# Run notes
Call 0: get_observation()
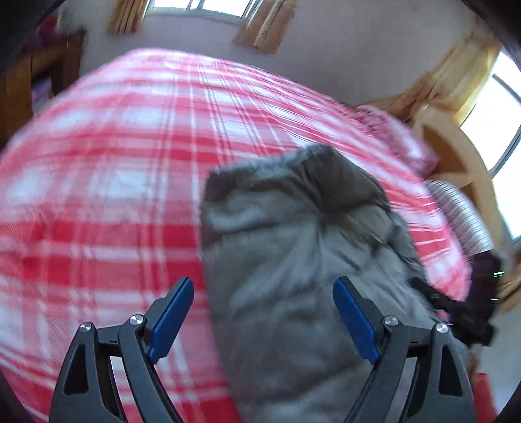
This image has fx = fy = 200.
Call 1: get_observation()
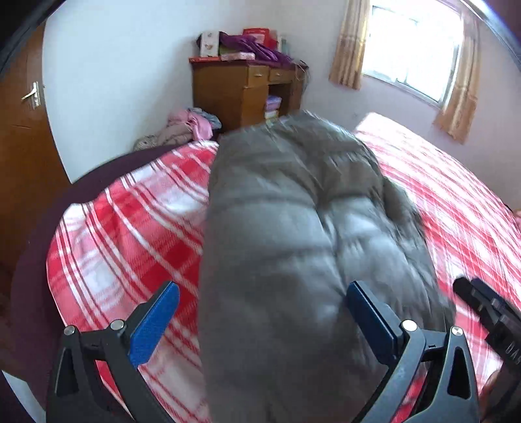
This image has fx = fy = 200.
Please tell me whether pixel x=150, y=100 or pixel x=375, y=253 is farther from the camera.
Pixel x=150, y=100.
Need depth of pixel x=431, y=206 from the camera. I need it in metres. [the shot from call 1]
~0.345 metres.
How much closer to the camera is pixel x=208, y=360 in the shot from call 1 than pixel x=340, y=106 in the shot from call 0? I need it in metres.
0.985 metres.
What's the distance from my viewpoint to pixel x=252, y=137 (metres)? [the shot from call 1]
~0.207 metres.
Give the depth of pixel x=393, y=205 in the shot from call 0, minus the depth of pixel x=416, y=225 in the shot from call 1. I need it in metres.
0.245 metres.
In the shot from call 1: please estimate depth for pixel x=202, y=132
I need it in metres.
~1.231 metres.
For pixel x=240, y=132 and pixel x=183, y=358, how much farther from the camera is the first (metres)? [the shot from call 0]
~0.217 metres.
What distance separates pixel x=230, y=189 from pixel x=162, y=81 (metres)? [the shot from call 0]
~0.436 metres.
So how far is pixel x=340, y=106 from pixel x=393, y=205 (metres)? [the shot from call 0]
~0.994 metres.
